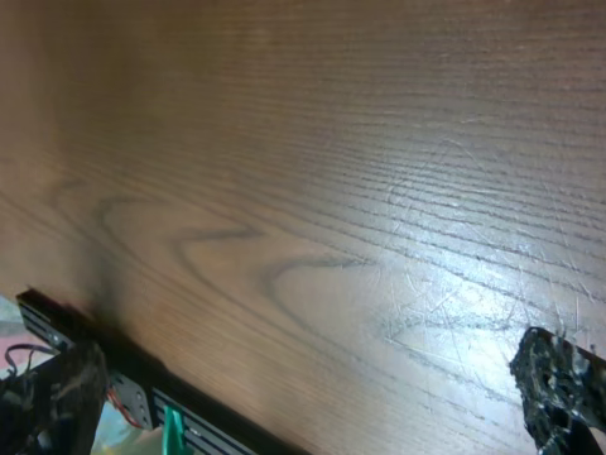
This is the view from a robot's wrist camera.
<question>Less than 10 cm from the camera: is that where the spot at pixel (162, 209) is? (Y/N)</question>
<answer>N</answer>
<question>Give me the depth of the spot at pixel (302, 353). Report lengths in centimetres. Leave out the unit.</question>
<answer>30.7</answer>
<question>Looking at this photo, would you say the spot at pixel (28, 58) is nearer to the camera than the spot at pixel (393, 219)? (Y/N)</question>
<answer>N</answer>
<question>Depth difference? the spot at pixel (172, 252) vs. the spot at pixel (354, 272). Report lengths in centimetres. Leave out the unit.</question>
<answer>10.1</answer>
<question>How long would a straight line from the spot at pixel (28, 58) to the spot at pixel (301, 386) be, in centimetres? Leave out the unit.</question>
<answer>38.3</answer>
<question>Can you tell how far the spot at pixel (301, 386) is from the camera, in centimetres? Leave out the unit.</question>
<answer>32.2</answer>
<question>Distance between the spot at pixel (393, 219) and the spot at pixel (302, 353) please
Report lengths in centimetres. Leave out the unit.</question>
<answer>13.7</answer>
